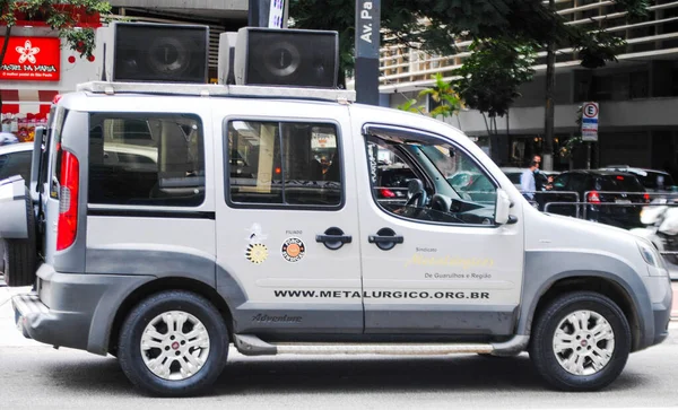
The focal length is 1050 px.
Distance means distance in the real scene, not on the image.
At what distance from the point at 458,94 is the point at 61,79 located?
805 inches

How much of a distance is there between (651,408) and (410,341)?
1690mm

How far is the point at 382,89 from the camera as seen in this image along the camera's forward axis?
198 feet

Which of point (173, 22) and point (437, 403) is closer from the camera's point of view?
point (437, 403)

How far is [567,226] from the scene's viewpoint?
24.5ft

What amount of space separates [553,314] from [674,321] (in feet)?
15.0

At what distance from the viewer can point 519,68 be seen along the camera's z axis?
3816 cm

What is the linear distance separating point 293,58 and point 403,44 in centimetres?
1275

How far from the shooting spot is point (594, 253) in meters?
7.46

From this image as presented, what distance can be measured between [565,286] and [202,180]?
2.74 m

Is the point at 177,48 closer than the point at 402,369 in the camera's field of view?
Yes

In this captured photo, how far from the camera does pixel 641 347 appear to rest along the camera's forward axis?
7.67 m

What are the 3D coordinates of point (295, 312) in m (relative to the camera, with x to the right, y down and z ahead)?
(-0.29, 0.73, 7.12)

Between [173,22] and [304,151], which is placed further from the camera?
[173,22]

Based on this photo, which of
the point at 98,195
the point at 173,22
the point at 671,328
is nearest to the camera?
the point at 98,195

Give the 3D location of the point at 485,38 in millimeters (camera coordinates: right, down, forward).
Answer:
(2733, -3103, 19656)

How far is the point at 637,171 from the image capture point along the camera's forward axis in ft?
84.2

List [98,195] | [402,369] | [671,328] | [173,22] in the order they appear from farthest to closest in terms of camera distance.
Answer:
[173,22] → [671,328] → [402,369] → [98,195]

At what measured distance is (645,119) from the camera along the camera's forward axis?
4041 cm

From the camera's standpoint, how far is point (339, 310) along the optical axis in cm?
716

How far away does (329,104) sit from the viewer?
7.29 metres

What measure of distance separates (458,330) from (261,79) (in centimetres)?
223

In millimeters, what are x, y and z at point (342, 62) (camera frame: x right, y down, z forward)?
(70, -2520, 18625)
